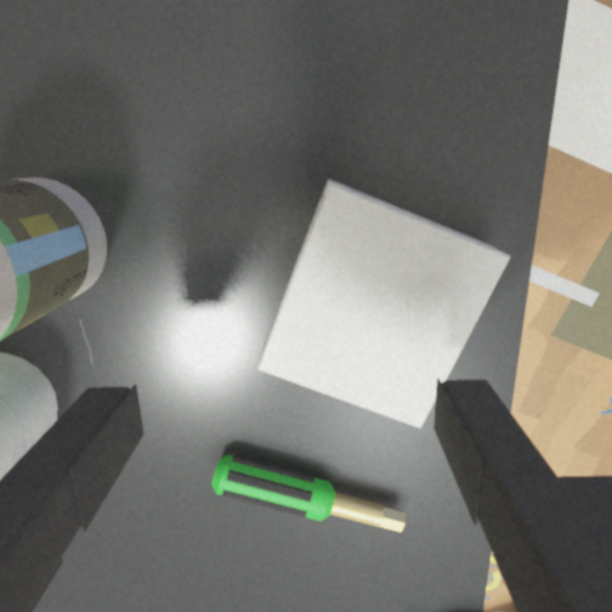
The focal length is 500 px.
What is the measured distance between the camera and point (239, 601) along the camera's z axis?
23.4 centimetres

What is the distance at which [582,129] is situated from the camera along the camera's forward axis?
0.17 meters

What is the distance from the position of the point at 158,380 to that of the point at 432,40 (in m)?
0.16

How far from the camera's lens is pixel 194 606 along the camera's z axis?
235 mm

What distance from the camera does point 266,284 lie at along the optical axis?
0.19 m

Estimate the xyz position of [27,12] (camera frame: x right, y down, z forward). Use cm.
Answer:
(-9.0, -9.4, 16.5)

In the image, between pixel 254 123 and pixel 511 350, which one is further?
pixel 511 350

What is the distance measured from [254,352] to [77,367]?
0.07m

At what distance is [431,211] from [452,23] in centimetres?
5.9

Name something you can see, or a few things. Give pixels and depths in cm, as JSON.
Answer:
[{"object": "screwdriver", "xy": [296, 493], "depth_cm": 19.7}, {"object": "box", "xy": [379, 305], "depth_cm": 16.6}]

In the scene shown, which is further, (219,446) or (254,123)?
(219,446)

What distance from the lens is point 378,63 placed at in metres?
0.17

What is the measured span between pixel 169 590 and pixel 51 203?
18.2cm

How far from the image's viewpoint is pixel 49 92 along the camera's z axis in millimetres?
172

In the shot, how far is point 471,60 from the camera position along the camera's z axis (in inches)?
6.50

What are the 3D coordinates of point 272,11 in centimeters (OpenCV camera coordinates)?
(-1.1, -9.4, 16.3)

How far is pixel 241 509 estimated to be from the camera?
0.22 meters
